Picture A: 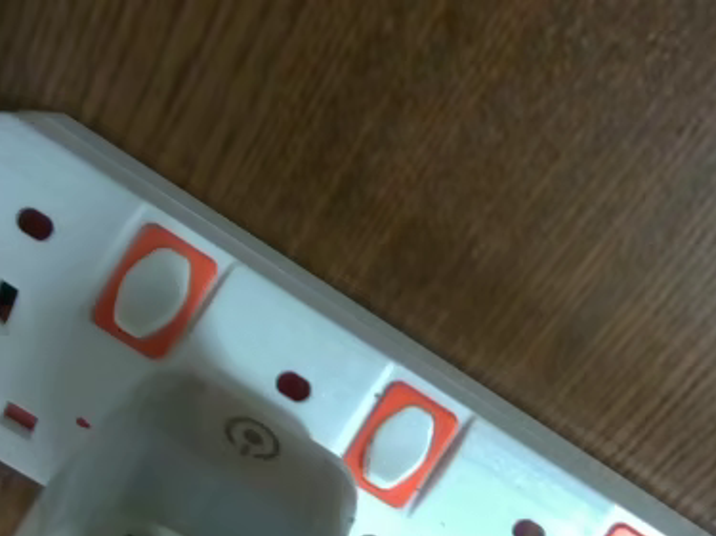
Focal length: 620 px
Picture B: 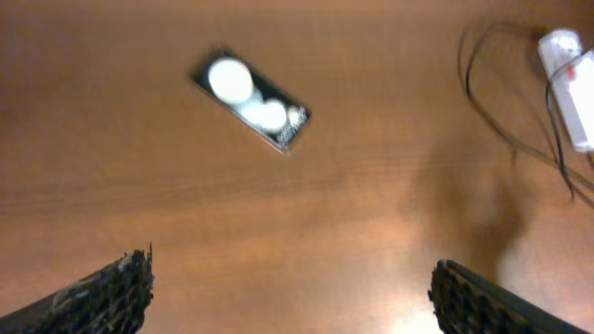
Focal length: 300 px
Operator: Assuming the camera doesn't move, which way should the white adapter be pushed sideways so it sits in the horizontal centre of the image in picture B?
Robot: left
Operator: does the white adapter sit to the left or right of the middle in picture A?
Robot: left
